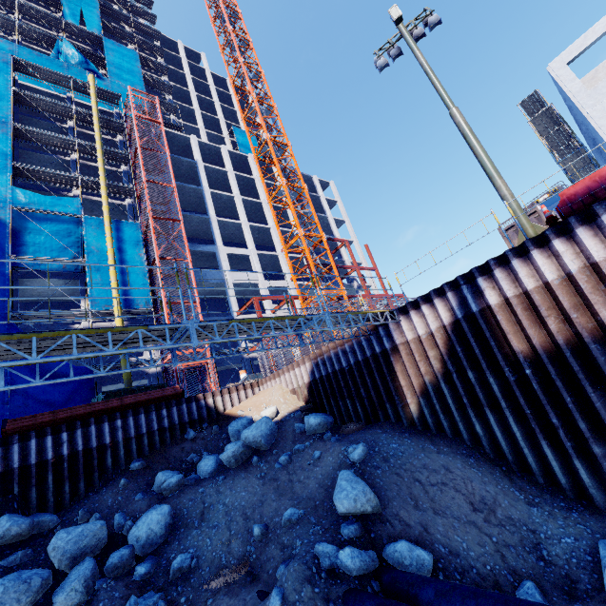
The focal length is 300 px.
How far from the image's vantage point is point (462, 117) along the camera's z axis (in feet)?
35.1

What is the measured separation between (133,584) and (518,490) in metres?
10.6

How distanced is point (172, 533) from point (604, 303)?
13922 millimetres

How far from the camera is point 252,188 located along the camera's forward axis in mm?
42718

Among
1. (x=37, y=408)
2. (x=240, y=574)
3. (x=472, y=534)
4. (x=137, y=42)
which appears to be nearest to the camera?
(x=472, y=534)

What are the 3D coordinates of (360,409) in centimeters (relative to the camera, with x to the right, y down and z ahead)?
(241, 451, 1288)

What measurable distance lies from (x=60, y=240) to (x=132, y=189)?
8194 millimetres

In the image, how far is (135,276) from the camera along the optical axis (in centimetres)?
2383

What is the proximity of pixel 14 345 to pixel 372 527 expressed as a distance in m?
8.69

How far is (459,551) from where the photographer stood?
23.1ft

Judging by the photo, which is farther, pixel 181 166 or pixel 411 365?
pixel 181 166

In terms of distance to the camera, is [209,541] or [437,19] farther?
[437,19]

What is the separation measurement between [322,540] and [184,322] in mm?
6405

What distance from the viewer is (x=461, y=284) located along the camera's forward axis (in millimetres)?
9588

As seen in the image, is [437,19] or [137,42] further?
[137,42]

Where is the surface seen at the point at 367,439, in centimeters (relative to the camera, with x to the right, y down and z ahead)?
(234, 495, 1100)

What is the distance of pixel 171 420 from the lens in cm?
1562

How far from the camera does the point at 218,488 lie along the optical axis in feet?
37.2

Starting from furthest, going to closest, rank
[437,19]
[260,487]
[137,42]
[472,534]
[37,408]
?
[137,42]
[37,408]
[437,19]
[260,487]
[472,534]

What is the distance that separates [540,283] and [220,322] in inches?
331

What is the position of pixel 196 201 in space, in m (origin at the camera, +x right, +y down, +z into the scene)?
(-12.64, -12.08, 36.13)

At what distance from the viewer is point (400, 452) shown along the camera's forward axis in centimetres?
993

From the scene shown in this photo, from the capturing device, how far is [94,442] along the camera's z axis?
527 inches
